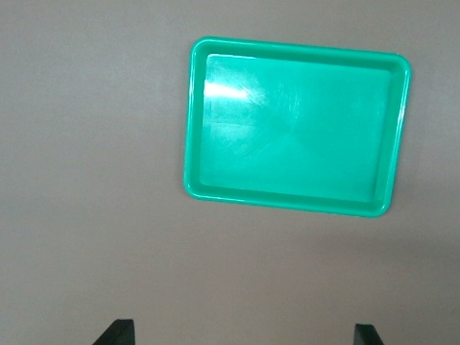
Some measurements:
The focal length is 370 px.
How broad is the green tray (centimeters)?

around 34.0 centimetres

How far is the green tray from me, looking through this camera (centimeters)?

around 60.7 centimetres

